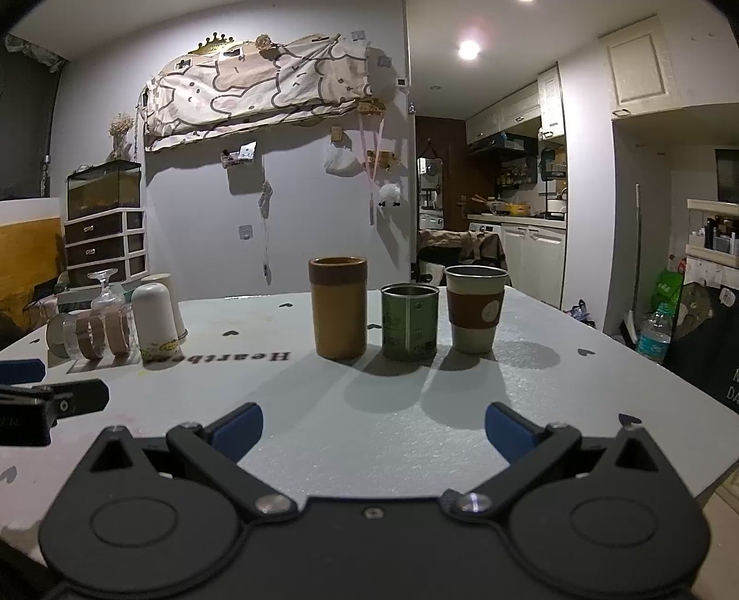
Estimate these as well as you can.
Horizontal direction for moving the sleeved paper cup @ (475, 308) to the tall tan cup @ (338, 307)? (left/right)
Left
From the sleeved paper cup @ (475, 308), in which camera directions and by how much does the green tin @ (409, 321) lie? Left/right, up/down, forward/back please. Roughly is fine.
Left 8 cm / down 2 cm / back 0 cm
Is the green tin @ (409, 321) under 20 cm wide? Return a boolean.
True
